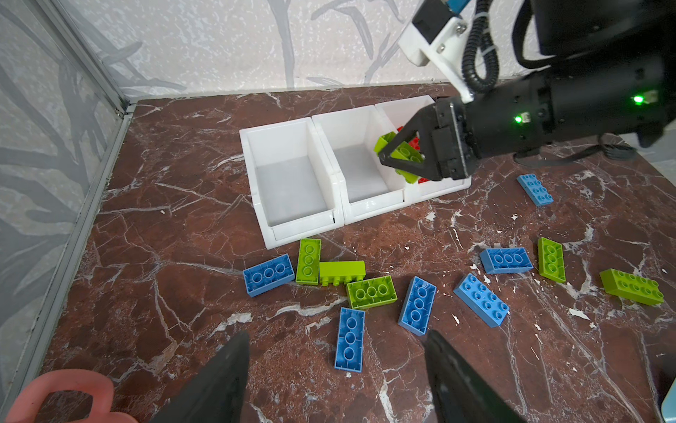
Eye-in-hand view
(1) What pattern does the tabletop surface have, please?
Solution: Reddish-brown marble with pale veins
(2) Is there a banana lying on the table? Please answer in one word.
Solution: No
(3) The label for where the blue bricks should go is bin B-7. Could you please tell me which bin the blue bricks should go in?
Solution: Bin B-7
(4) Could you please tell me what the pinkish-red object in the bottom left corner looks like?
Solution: It looks like a curved, rounded loop, similar to a handle.
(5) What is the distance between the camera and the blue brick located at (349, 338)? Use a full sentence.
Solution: The camera is 29.8 cm from the blue brick located at (349, 338).
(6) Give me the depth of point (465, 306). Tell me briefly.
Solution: I'd estimate 34.3 cm.
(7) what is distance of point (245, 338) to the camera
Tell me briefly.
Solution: It's 9.1 cm away.
